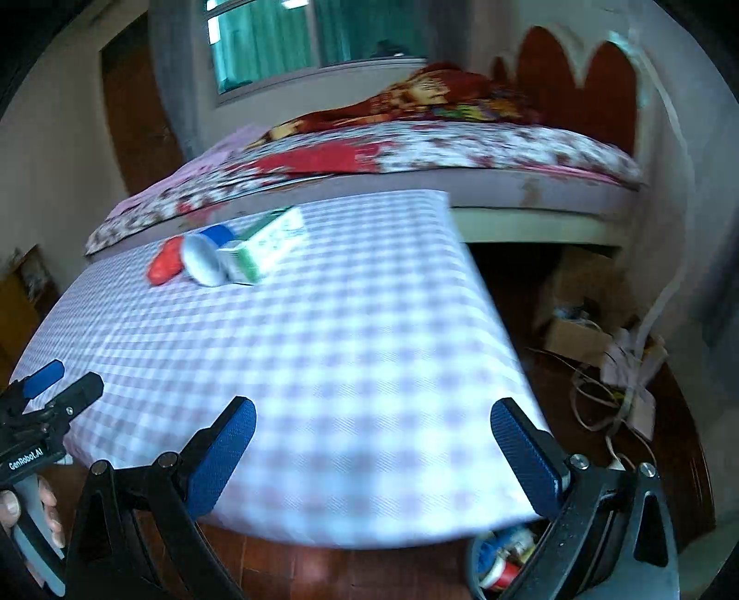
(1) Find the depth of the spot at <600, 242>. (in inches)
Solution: 24.9 inches
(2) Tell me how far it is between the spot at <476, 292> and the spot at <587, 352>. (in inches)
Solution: 23.8 inches
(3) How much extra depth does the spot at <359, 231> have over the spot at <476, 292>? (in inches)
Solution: 4.6 inches
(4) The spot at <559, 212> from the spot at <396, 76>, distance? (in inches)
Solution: 62.4 inches
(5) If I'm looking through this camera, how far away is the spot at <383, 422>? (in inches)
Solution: 7.1 inches
